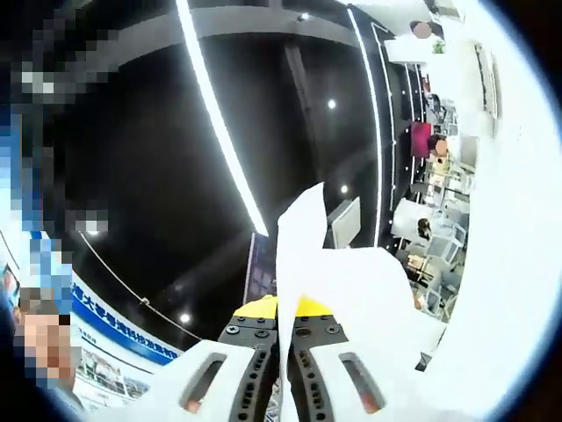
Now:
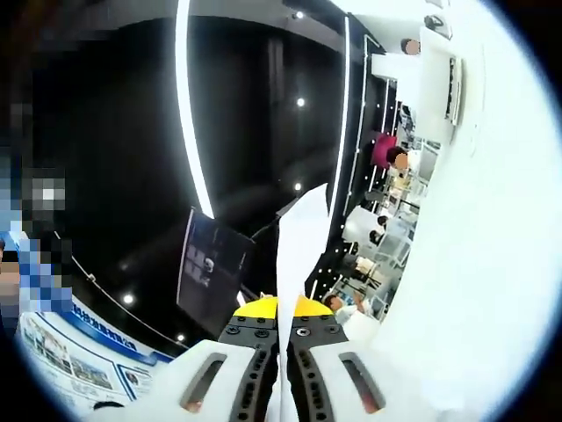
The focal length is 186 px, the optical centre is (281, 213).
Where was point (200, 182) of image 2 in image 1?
[249, 198]
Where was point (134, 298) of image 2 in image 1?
[192, 317]
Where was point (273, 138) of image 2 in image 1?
[312, 144]
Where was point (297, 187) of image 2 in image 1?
[343, 190]
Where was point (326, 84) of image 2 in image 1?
[350, 81]
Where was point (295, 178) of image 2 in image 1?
[340, 181]
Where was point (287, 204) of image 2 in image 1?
[336, 207]
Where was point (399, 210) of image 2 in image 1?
[445, 199]
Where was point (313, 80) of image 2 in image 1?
[337, 79]
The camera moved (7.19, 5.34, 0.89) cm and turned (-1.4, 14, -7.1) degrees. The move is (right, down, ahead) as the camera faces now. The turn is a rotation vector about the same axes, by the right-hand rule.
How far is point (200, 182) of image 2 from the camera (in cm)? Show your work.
Match in image 1: (249, 198)
Lens distortion: too large to triangulate
Depth ≈ 175.0 cm
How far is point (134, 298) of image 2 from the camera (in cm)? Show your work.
Match in image 1: (192, 317)
Lens distortion: too large to triangulate
Depth ≈ 181.1 cm
